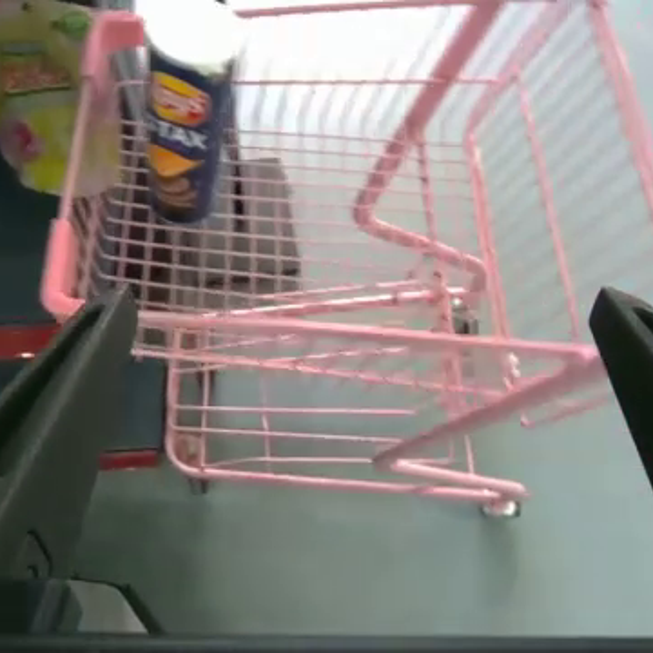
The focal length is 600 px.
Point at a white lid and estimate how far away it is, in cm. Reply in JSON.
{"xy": [194, 28], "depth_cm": 41.8}
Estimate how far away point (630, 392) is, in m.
0.104
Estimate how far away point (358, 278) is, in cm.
126.8
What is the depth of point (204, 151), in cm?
49.3
